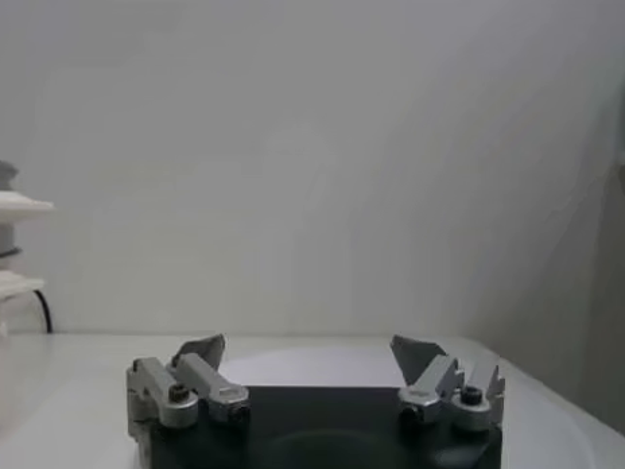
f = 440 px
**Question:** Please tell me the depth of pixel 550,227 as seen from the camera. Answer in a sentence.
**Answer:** Pixel 550,227 sits about 28.5 inches away.

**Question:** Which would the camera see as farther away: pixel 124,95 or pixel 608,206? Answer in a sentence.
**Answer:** Pixel 608,206 is more distant.

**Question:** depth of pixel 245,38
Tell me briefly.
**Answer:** Depth: 25.3 inches.

